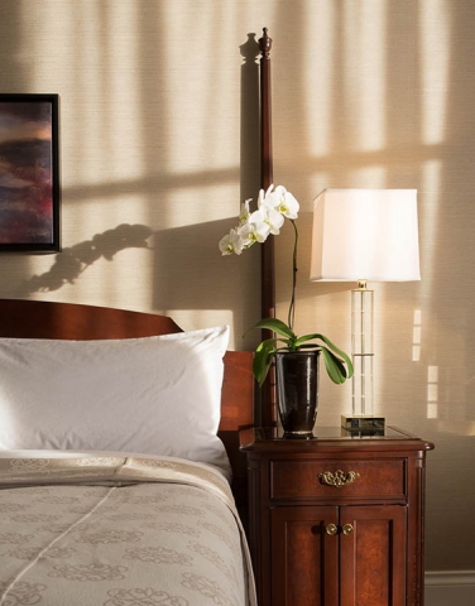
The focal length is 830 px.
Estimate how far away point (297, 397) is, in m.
2.592
